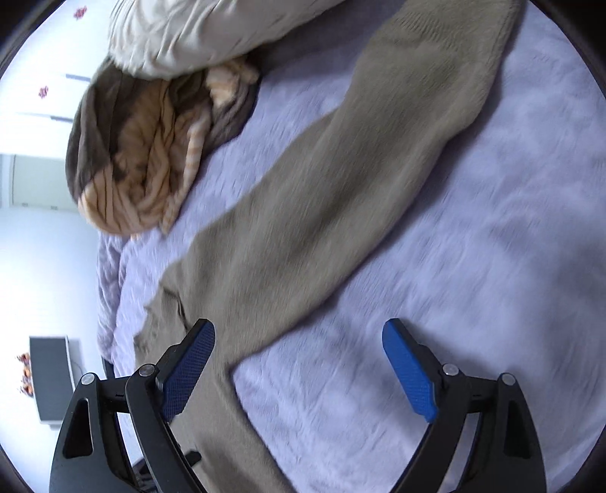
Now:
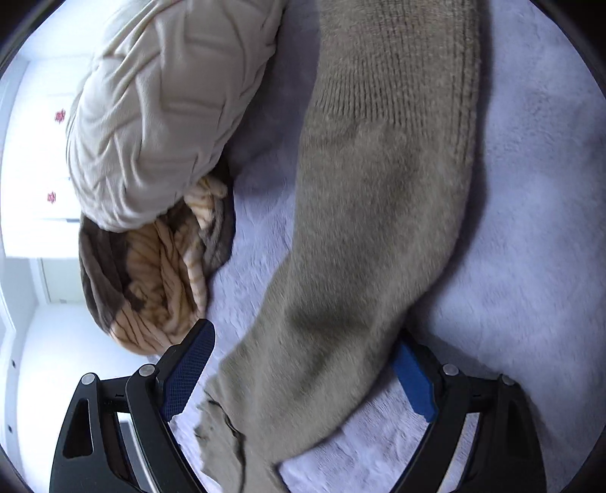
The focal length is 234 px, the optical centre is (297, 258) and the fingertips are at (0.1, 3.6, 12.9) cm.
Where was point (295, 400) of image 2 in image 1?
[288, 262]
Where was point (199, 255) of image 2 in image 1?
[207, 128]
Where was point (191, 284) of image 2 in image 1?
[187, 158]
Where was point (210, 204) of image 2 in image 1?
[235, 87]
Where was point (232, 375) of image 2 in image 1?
[206, 250]
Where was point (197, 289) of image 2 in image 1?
[192, 161]
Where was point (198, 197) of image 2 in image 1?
[224, 79]
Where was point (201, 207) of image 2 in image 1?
[224, 88]
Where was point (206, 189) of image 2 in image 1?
[237, 72]
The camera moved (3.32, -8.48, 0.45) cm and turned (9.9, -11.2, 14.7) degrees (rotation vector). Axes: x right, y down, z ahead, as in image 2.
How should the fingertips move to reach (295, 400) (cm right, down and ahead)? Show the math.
Match in image 1: (288, 262)
Lens distortion: too large to triangulate
Depth by eye: about 15.5 cm
Right of the camera: about -0.1 cm
Down from the camera: about 10.9 cm
Offset = (right, down, depth) - fingertips = (-0.1, 10.9, 15.5) - (0.1, 3.6, 12.9) = (-0.2, 7.3, 2.6) cm
Between the fingers? no
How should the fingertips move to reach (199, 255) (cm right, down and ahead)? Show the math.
Match in image 1: (207, 128)
Lens distortion: too large to triangulate
Depth by eye: about 27.7 cm
Right of the camera: about -12.4 cm
Down from the camera: about -0.3 cm
Offset = (right, down, depth) - fingertips = (-12.4, -0.3, 27.7) - (0.1, 3.6, 12.9) = (-12.5, -3.9, 14.8) cm
Between the fingers? no
